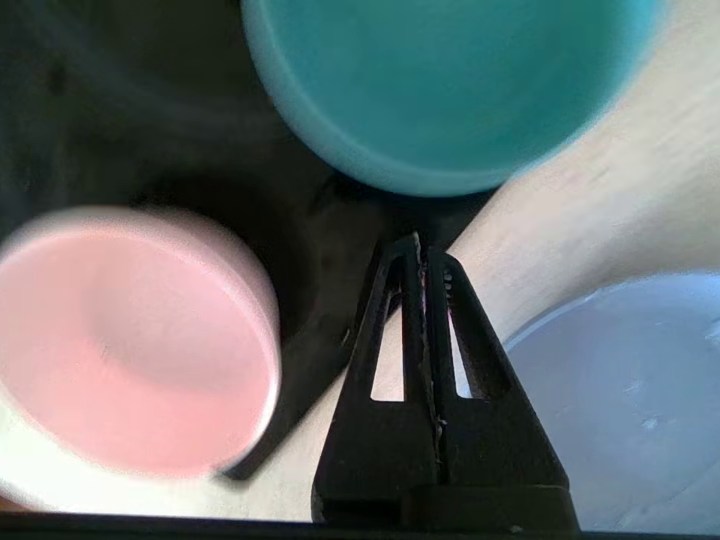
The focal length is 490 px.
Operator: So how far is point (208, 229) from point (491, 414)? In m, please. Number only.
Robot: 0.173
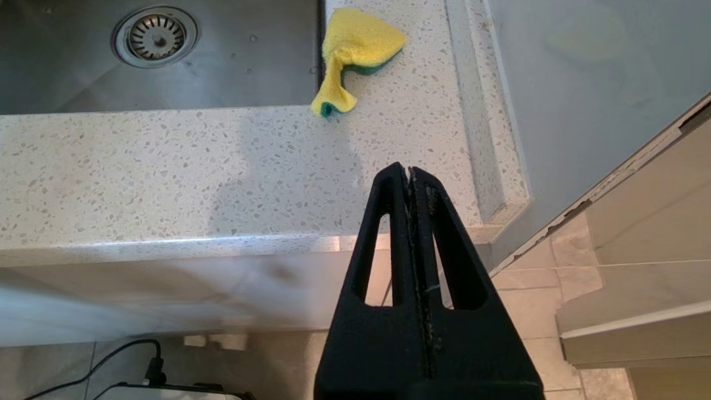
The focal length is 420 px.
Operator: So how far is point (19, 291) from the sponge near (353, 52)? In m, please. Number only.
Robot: 0.365
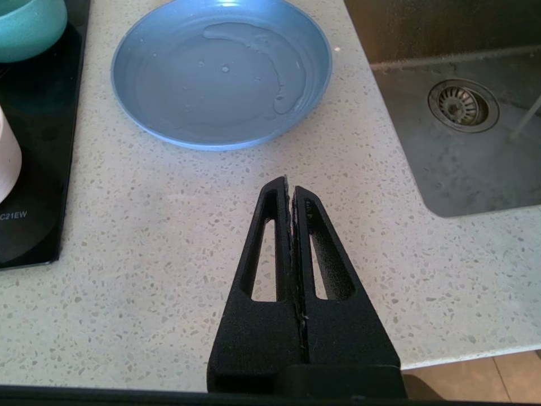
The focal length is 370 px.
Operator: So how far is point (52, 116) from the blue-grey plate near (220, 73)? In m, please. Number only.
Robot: 0.170
